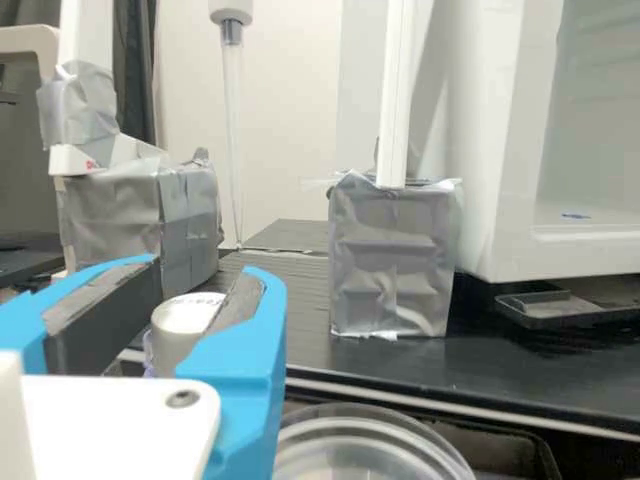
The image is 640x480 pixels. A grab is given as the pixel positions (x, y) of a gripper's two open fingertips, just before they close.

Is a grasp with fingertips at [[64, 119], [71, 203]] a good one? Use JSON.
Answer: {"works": false, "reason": "slips"}

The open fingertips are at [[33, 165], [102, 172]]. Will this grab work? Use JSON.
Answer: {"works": true}

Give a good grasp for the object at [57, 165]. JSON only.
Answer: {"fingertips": [[37, 179], [100, 143]]}

